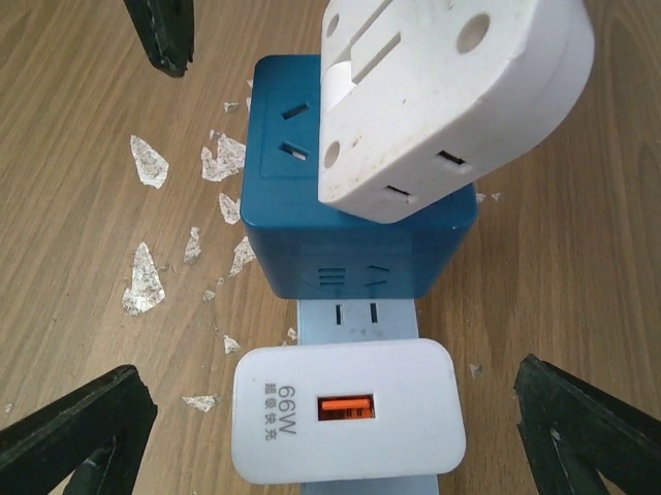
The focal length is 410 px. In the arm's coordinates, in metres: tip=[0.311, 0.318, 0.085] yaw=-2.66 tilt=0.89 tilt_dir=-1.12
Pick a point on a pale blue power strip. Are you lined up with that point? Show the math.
Pale blue power strip: pixel (343, 320)
Where the gripper would land if it went straight down: (334, 387)
Offset right in the picture ≈ 0.005 m
Offset up in the picture ≈ 0.028 m
Picture right, in the arm's axes = (cos(yaw), sin(yaw)) = (cos(-2.66), sin(-2.66)) = (-0.886, -0.463)
Picture up, in the arm's axes = (-sin(yaw), cos(yaw)) = (0.463, -0.886)
Move = offset right * picture right + offset up * picture up = 0.005 * (-0.886, -0.463) + 0.028 * (0.463, -0.886) = (0.009, -0.027) m
Target = tip + move = (0.311, 0.318) + (0.009, -0.027) = (0.320, 0.291) m
Length of the move = sqrt(0.009^2 + (-0.027)^2) = 0.028 m
Lined up (within 0.02 m)? 0.028 >= 0.02, so no
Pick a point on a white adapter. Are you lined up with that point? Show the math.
White adapter: pixel (441, 90)
Where the gripper would land if it went straight down: (334, 387)
Offset right in the picture ≈ 0.015 m
Offset up in the picture ≈ 0.037 m
Picture right, in the arm's axes = (cos(yaw), sin(yaw)) = (cos(-2.66), sin(-2.66)) = (-0.886, -0.463)
Picture up, in the arm's axes = (-sin(yaw), cos(yaw)) = (0.463, -0.886)
Move = offset right * picture right + offset up * picture up = 0.015 * (-0.886, -0.463) + 0.037 * (0.463, -0.886) = (0.004, -0.040) m
Target = tip + move = (0.311, 0.318) + (0.004, -0.040) = (0.315, 0.278) m
Length of the move = sqrt(0.004^2 + (-0.040)^2) = 0.040 m
Lined up (within 0.02 m)? 0.040 >= 0.02, so no
